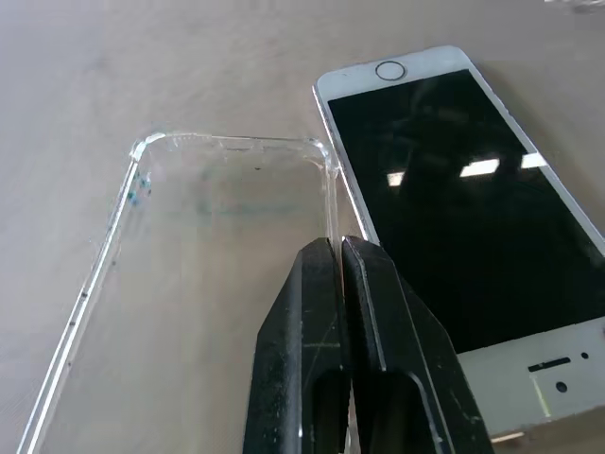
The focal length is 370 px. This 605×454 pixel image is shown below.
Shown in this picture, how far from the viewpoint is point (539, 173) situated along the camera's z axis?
0.108 m

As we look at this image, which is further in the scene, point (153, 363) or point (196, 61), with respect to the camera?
point (196, 61)

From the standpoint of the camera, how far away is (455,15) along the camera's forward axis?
15.0cm

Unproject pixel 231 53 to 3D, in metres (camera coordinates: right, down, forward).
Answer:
(-0.030, -0.074, 0.156)

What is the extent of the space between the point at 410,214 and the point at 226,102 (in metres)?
0.081

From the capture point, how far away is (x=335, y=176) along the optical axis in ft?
0.411

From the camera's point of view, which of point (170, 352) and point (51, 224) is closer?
point (170, 352)

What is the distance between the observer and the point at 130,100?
14.7cm

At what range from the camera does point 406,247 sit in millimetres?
100

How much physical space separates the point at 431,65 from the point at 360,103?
0.103ft

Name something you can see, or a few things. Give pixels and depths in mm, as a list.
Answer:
- white smartphone (454, 218): 104 mm

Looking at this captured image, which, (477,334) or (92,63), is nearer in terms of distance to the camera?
(477,334)

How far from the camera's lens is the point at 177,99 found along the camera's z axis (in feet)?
0.473

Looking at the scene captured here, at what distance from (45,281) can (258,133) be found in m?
0.080

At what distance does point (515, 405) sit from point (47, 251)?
13.3 cm

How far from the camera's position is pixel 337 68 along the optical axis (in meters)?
0.142

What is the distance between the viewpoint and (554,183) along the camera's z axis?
0.106 meters

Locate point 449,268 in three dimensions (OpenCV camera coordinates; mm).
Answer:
(38, 10, 95)
